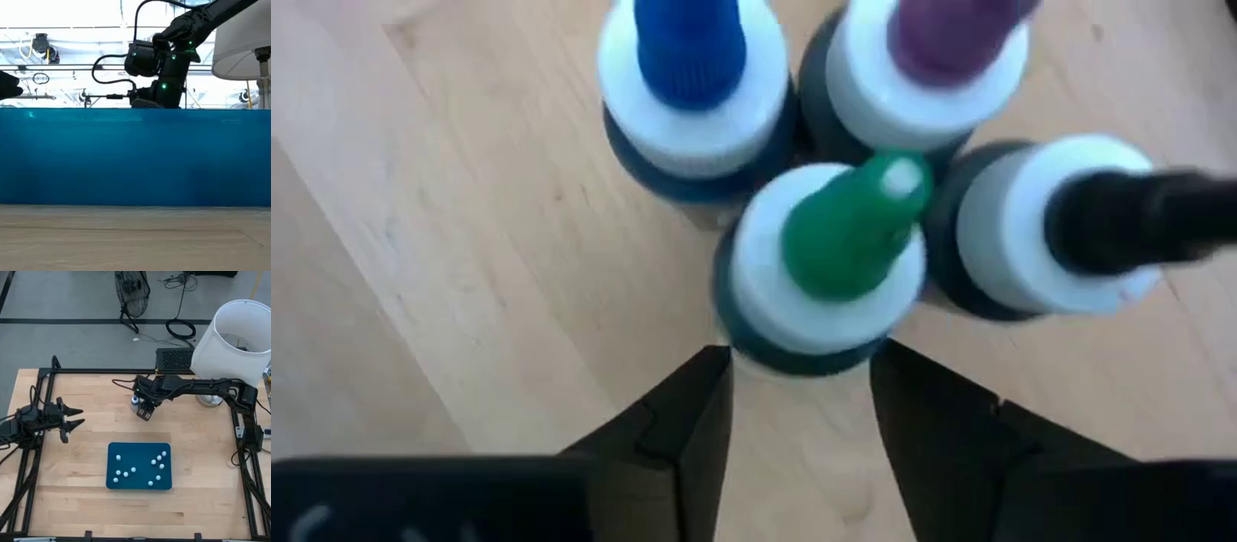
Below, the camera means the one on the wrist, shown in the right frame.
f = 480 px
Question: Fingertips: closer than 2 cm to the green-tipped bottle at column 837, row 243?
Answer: No.

